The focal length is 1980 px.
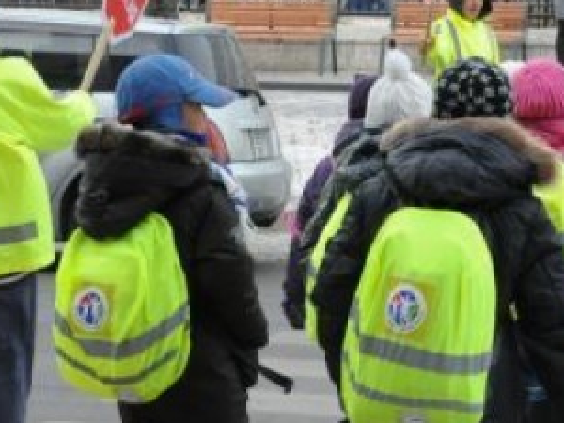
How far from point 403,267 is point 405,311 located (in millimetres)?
106

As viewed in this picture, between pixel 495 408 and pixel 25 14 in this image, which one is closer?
pixel 495 408

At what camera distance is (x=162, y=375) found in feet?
18.0

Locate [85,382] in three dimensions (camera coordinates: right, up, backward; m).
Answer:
(-0.55, -0.48, -5.58)

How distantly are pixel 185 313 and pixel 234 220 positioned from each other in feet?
1.03

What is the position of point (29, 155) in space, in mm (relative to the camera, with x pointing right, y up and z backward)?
(-886, 197, -6957)

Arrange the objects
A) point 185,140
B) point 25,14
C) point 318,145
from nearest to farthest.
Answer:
point 185,140
point 25,14
point 318,145

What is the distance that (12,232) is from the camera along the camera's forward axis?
22.5 ft

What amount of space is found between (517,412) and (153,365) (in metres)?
1.05

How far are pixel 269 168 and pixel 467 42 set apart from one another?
5.58 ft

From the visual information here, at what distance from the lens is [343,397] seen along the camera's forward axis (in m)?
5.24

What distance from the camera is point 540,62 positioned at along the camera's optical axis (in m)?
6.60

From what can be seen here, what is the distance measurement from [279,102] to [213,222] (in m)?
19.4

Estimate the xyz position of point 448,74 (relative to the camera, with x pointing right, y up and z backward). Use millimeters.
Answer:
(442, 364, -5263)

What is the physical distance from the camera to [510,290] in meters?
5.01

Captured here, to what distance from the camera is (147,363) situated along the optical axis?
5.46 meters

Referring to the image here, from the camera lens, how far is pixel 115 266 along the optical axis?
544 centimetres

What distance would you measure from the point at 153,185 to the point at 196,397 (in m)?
0.62

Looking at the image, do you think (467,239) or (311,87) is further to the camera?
(311,87)

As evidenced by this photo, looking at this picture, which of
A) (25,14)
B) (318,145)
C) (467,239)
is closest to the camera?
(467,239)

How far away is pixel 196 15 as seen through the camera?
32113 mm

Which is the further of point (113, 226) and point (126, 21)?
point (126, 21)

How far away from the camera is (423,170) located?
4.89 meters
